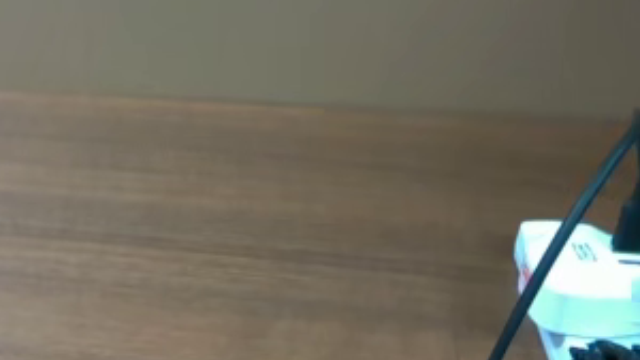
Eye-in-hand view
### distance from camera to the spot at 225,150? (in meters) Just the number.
0.56

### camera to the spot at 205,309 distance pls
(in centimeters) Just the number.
39

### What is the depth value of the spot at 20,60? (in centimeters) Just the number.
63

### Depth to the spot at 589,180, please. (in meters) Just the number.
0.55

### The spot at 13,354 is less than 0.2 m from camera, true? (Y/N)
N

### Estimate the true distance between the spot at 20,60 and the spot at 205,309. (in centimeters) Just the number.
37

